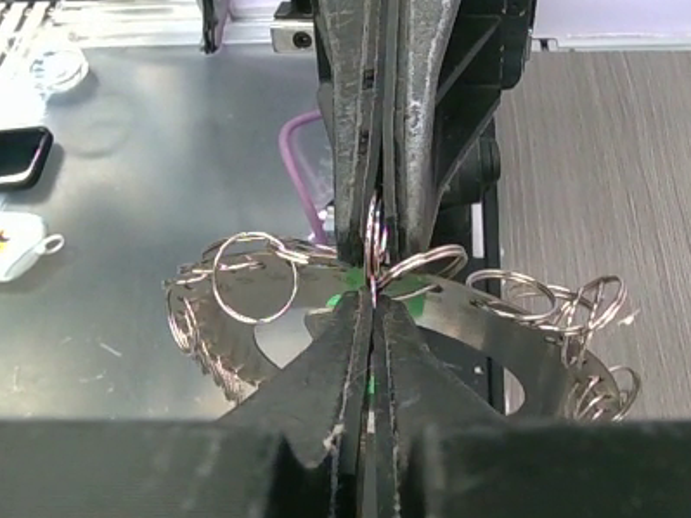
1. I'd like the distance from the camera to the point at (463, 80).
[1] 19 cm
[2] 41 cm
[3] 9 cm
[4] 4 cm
[1]
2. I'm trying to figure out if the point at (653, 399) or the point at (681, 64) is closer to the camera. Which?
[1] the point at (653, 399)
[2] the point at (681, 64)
[1]
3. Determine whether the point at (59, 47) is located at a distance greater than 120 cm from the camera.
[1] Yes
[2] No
[2]
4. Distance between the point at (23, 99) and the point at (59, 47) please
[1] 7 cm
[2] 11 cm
[1]
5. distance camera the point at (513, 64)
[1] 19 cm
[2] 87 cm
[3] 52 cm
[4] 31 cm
[1]
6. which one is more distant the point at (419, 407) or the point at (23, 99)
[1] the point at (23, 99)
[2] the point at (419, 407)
[1]
